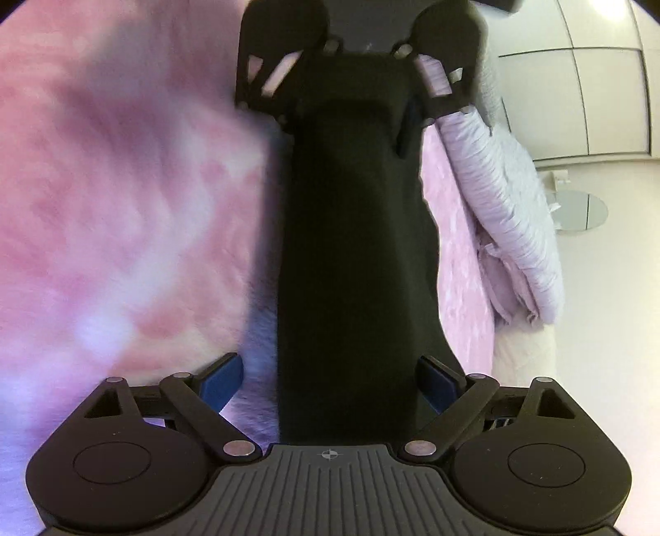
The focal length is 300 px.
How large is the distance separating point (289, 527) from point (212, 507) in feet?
0.044

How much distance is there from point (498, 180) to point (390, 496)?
0.737 m

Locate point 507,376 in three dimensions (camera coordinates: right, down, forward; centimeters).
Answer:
(64.8, 33.0, 89.7)

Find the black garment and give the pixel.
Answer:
(354, 256)

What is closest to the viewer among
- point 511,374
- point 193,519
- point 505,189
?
point 193,519

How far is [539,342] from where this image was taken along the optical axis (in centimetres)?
90.0

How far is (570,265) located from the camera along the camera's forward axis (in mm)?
1184

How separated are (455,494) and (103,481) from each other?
6.5 cm

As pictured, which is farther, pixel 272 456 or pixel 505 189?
pixel 505 189

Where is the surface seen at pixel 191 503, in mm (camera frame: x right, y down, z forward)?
(-23, 38, 39)

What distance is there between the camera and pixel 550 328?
2.977 feet

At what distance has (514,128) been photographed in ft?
4.990

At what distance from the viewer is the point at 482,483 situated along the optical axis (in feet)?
0.135

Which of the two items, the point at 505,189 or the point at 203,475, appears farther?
the point at 505,189

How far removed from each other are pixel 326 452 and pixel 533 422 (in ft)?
0.165

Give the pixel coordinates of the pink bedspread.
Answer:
[123, 198]

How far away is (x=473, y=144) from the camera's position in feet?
1.829

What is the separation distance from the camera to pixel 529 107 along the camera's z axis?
4.517 feet

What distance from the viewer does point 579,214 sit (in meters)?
1.290
